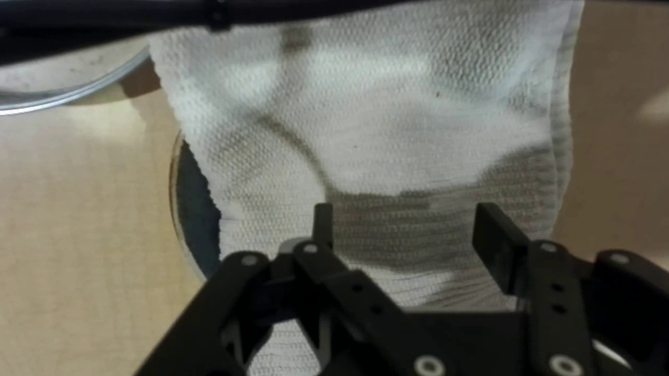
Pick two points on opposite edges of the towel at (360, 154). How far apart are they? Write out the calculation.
Actual size ≈ 17.5 cm
Edge pixels: (194, 154), (571, 154)
Size in the image = 571 - 194 = 377 px
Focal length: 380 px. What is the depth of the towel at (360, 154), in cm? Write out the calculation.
Depth = focal length × actual size / size in the image = 380 × 17.5 / 377 = 17.6 cm
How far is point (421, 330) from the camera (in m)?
0.078
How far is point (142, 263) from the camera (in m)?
0.216
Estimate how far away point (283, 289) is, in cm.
11.5
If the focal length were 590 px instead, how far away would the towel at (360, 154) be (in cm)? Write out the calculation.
Depth = focal length × actual size / size in the image = 590 × 17.5 / 377 = 27.4 cm
